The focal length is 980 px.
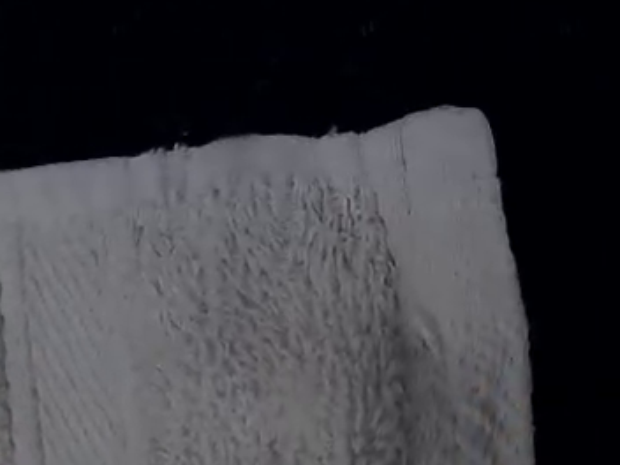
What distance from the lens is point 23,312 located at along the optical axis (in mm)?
158

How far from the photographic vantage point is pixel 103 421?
0.153 meters

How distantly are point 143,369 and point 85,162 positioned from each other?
0.034 m

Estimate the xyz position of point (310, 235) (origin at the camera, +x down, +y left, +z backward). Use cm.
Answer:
(0.0, 0.0, -13.9)

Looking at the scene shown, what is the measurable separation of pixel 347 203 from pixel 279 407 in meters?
0.032

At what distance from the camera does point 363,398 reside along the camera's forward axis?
0.136 m

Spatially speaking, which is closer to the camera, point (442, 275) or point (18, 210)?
point (442, 275)

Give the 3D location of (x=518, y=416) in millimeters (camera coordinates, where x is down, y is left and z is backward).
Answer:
(25, -29, -129)

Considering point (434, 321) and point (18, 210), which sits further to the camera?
point (18, 210)

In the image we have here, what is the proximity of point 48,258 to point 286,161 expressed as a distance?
1.76 inches

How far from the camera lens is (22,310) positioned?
0.158 meters

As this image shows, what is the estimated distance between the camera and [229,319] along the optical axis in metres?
0.144

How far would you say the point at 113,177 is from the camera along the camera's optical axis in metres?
0.152

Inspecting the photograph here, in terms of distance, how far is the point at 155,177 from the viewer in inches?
5.87

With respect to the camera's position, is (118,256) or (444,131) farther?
(118,256)

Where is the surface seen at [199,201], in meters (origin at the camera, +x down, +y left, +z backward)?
(-0.005, 0.016, -0.146)

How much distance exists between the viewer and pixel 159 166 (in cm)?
14.9

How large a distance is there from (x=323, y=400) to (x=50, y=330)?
49 mm

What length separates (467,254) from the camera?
0.131 metres

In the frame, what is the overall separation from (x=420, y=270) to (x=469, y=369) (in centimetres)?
1.5
